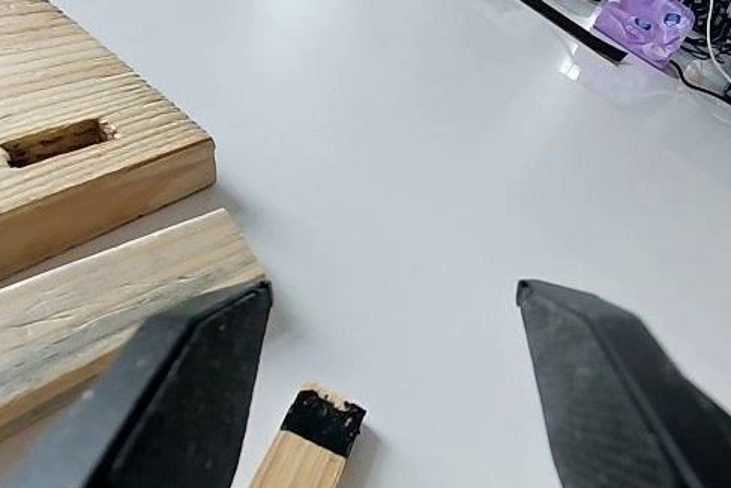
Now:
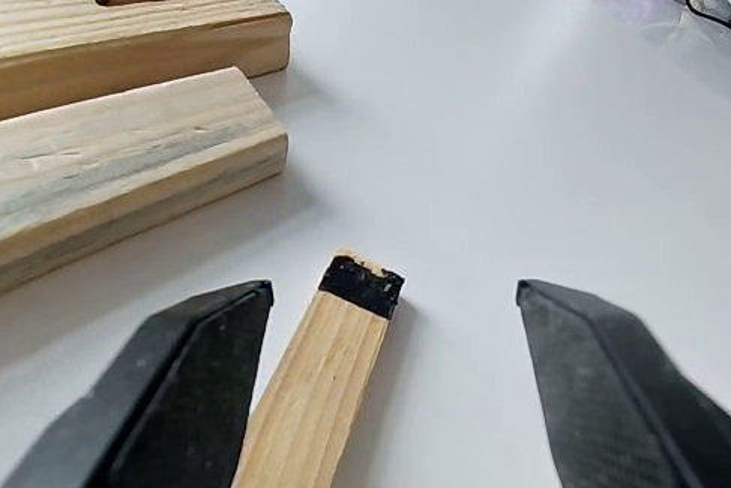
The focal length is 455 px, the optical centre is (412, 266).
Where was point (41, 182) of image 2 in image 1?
[33, 349]
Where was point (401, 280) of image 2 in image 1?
[363, 412]
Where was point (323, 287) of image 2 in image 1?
[285, 426]
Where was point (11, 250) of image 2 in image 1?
[2, 416]
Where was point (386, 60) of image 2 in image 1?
[372, 170]
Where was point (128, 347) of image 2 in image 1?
on the gripper
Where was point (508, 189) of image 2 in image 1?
[481, 298]
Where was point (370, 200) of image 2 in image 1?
[343, 320]
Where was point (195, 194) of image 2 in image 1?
hidden
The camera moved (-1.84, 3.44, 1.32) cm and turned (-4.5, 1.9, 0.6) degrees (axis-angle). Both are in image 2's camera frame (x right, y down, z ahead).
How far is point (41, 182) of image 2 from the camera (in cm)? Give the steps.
Same point in image 1: (33, 349)
Lens distortion: small
Corrected for the turn = (33, 349) rotated by (4.5, -1.9, -0.6) degrees = (12, 318)
Disparity in y = 318 - 182 = 136 px
Pixels from centre = 318 - 266 = 52 px
Depth = (focal length · move down - pixels from centre · move ahead) / disparity = (455 · 3.44 - 52 · 1.32) / 136 = (1565.2 - 68.64) / 136 = 1496.56 / 136 = 11.0 cm
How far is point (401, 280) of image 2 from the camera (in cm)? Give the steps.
Same point in image 1: (363, 412)
Lens distortion: small
Corrected for the turn = (363, 412) rotated by (4.5, -1.9, -0.6) degrees = (350, 375)
Disparity in y = 375 - 280 = 95 px
Pixels from centre = 375 - 266 = 109 px
Depth = (focal length · move down - pixels from centre · move ahead) / disparity = (455 · 3.44 - 109 · 1.32) / 95 = (1565.2 - 143.88) / 95 = 1421.32 / 95 = 15.0 cm
